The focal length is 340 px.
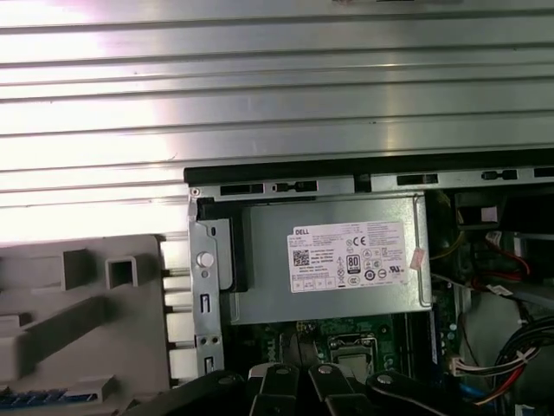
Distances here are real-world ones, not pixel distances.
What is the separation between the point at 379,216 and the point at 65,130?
1.144 feet

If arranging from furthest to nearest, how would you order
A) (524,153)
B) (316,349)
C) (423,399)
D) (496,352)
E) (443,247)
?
(496,352) → (316,349) → (443,247) → (524,153) → (423,399)

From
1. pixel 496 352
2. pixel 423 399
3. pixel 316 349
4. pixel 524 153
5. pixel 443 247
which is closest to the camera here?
pixel 423 399

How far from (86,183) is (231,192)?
0.24m

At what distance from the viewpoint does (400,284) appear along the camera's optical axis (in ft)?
0.74

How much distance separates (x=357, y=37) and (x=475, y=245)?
259 millimetres

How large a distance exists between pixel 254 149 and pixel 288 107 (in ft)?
0.20

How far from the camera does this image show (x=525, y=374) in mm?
389

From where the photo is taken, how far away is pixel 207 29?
1.250 feet

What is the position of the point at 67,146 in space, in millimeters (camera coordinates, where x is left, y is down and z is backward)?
(229, -73, -375)

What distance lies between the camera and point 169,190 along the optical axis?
37.6cm

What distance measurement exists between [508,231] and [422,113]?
0.528 feet

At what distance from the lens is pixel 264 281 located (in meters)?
0.22

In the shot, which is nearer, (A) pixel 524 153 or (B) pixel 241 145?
(A) pixel 524 153

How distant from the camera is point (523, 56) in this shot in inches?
15.47

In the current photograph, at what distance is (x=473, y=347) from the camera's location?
382 mm

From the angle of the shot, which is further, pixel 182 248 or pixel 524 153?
pixel 182 248

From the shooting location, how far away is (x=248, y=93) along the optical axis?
382mm

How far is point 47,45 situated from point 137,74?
0.347ft

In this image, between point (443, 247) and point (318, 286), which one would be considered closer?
point (318, 286)

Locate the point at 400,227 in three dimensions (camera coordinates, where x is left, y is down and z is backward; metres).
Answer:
(-0.082, 0.010, -0.226)

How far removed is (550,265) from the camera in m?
0.29

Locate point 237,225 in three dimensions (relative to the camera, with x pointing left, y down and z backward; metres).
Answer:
(0.024, 0.008, -0.213)
